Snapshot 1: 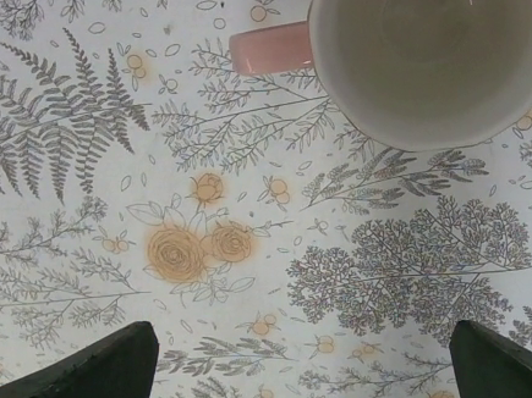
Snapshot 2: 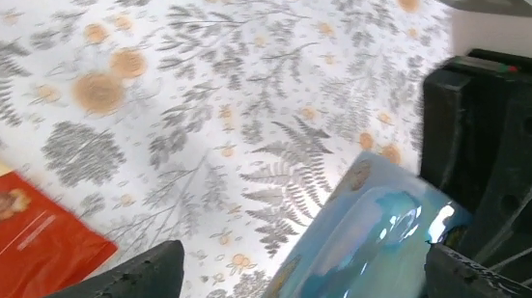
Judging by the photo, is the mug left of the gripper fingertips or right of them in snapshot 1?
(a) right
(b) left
a
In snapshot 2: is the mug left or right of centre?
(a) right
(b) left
a
